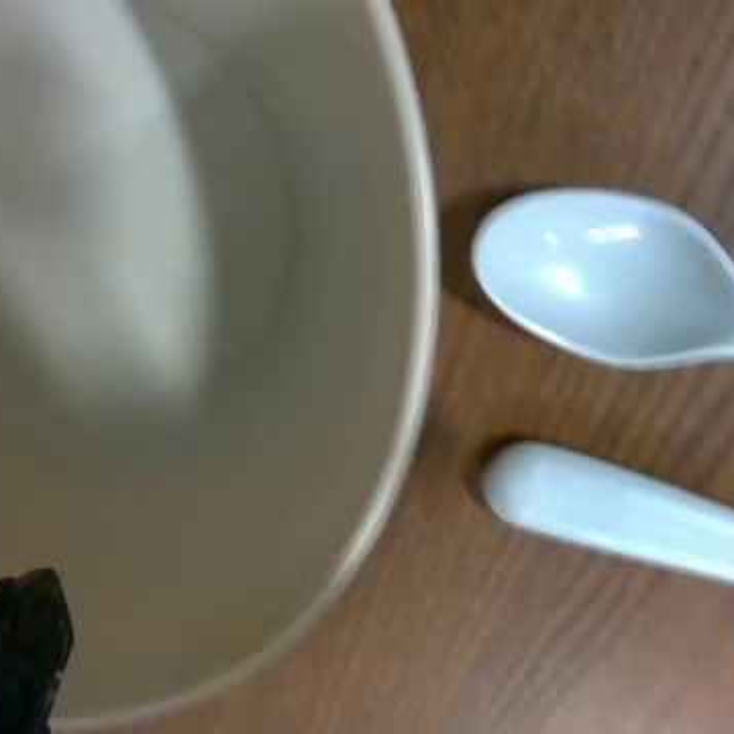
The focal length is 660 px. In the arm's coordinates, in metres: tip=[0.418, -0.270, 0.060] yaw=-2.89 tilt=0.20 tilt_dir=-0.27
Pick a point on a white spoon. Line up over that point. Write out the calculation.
White spoon: at (604, 268)
Going straight down, the gripper lands at: (437, 423)
Error right in the picture ≈ 0.034 m
Error up in the picture ≈ 0.039 m
Picture right, in the arm's axes = (cos(yaw), sin(yaw)) = (cos(-2.89), sin(-2.89)) = (-0.969, -0.249)
Picture up, in the arm's axes = (-sin(yaw), cos(yaw)) = (0.249, -0.969)
Move = error right * picture right + error up * picture up = 0.034 * (-0.969, -0.249) + 0.039 * (0.249, -0.969) = (-0.023, -0.046) m
New position = tip + move = (0.418, -0.270) + (-0.023, -0.046) = (0.395, -0.316) m
Length of the move = sqrt((-0.023)^2 + (-0.046)^2) = 0.051 m
Lined up already (within 0.02 m)? 0.051 >= 0.02, so no
